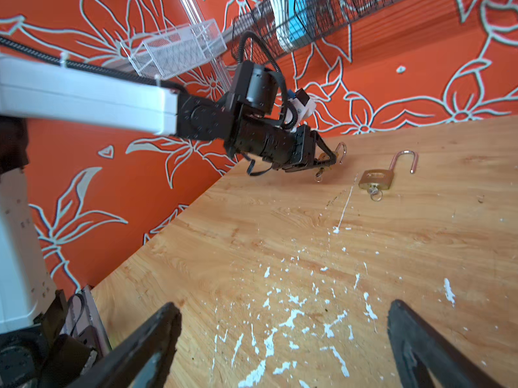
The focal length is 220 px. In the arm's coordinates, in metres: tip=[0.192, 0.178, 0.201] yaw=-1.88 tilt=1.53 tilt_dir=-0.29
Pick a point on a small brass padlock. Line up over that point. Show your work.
Small brass padlock: pixel (376, 179)
Where the gripper would land: below the picture
Offset right in the picture ≈ 0.129 m
Offset up in the picture ≈ 0.323 m
Picture right, in the arm's axes = (cos(yaw), sin(yaw)) = (cos(-1.88), sin(-1.88)) = (-0.304, -0.953)
Picture up, in the arm's axes = (-sin(yaw), cos(yaw)) = (0.953, -0.304)
Move = offset right * picture right + offset up * picture up = 0.129 * (-0.304, -0.953) + 0.323 * (0.953, -0.304) = (0.269, -0.221) m
Target = tip + move = (0.192, 0.178) + (0.269, -0.221) = (0.461, -0.043) m
Distance to move = sqrt(0.269^2 + (-0.221)^2) = 0.348 m
Lined up before the move (within 0.02 m)? 0.348 >= 0.02, so no
